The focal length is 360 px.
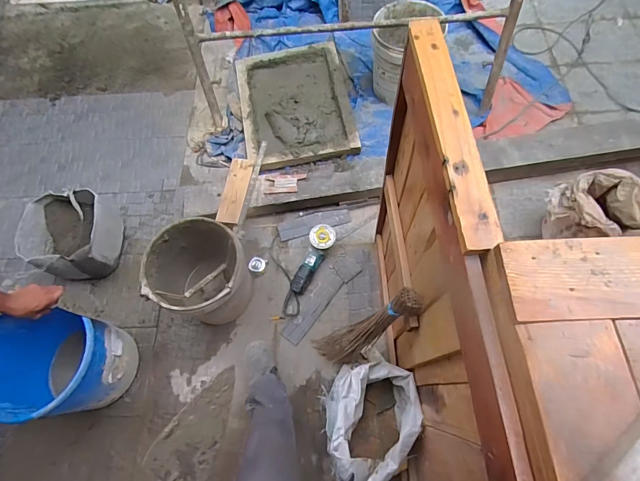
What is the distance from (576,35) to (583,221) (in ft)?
3.840

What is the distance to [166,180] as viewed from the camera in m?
1.581

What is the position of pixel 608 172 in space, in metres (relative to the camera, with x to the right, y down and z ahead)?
(0.939, -0.220, 1.185)

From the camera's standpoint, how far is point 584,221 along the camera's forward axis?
45.74 inches

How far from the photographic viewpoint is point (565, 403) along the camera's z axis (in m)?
0.350

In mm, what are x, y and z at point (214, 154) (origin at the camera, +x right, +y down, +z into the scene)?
(-464, -381, 1609)

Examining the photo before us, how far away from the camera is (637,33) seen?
5.672 feet

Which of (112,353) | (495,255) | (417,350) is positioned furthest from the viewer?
(112,353)

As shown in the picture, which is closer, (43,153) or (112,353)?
(112,353)

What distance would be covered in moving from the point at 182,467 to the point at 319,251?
938mm

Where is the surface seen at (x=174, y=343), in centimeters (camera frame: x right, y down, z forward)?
(-53.8, 38.0, 134.2)

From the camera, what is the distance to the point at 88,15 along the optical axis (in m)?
1.974

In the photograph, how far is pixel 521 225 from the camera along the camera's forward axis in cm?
142.3

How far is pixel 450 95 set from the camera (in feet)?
1.712

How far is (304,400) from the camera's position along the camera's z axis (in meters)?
1.241

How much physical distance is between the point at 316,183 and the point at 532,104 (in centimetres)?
104.9

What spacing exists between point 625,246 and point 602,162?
1438 mm

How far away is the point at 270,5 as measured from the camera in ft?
6.045

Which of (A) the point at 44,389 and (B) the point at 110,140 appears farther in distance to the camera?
(B) the point at 110,140

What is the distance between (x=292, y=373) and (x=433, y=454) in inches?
22.72

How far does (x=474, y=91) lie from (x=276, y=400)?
5.088 ft

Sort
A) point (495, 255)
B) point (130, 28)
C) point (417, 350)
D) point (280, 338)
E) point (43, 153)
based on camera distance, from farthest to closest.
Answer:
point (130, 28)
point (43, 153)
point (280, 338)
point (417, 350)
point (495, 255)

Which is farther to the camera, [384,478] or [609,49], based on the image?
[609,49]
